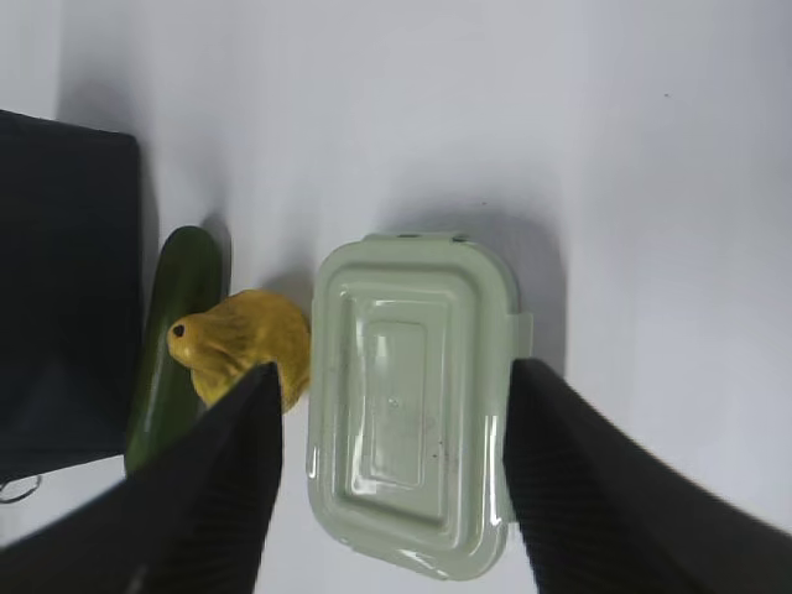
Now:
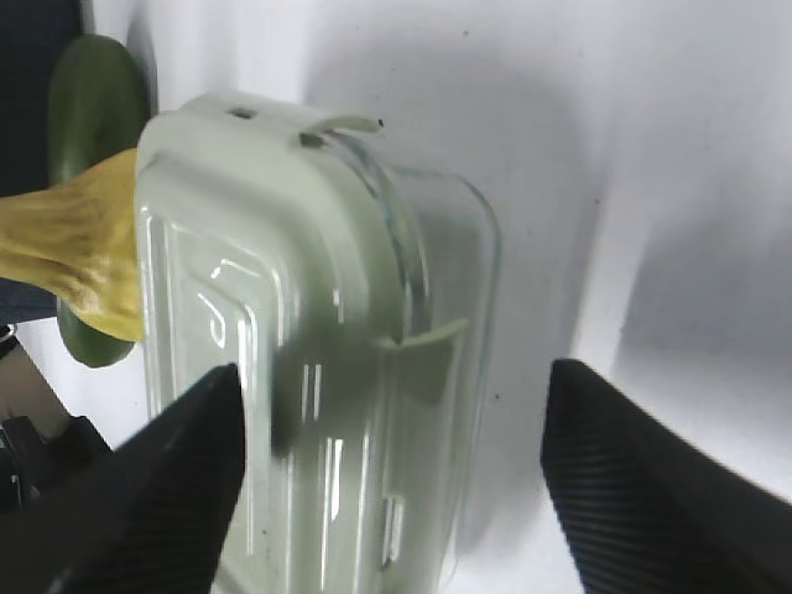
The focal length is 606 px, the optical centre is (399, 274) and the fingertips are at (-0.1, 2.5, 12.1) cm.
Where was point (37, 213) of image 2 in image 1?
[217, 321]
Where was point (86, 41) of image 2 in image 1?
[187, 229]
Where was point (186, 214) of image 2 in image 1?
[381, 283]
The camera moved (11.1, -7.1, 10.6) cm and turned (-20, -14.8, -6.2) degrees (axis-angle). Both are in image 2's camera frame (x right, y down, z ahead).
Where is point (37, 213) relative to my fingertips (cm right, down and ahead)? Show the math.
In image 1: (217, 321)
Lens distortion: small
Corrected for the turn = (217, 321) rotated by (20, 14.8, 6.2) degrees = (384, 95)
Parallax in x = 384 - 37 = 347 px
Pixels from centre = 384 - 399 = -15 px
Depth = (focal length * move right - pixels from centre * move ahead) / parallax = (606 * 11.1 - (-15) * 10.6) / 347 = (6726.6 - (-159)) / 347 = 6885.6 / 347 = 19.8 cm
Right of the camera ≈ -11.6 cm
Down from the camera ≈ -2.0 cm
Offset = (right, down, depth) - fingertips = (-11.6, -2.0, 19.8) - (-0.1, 2.5, 12.1) = (-11.5, -4.5, 7.7) cm
Between the fingers? no
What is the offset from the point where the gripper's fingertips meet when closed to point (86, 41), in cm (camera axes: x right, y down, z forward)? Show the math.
In image 1: (187, 229)
Lens distortion: small
Corrected for the turn = (187, 229) rotated by (20, 14.8, 6.2) degrees = (359, -6)
Parallax in x = 359 - 86 = 273 px
Pixels from centre = 359 - 399 = -40 px
Depth = (focal length * move right - pixels from centre * move ahead) / parallax = (606 * 11.1 - (-40) * 10.6) / 273 = (6726.6 - (-424)) / 273 = 7150.6 / 273 = 26.2 cm
Right of the camera ≈ -13.4 cm
Down from the camera ≈ -10.0 cm
Offset = (right, down, depth) - fingertips = (-13.4, -10.0, 26.2) - (-0.1, 2.5, 12.1) = (-13.3, -12.5, 14.1) cm
Between the fingers? no
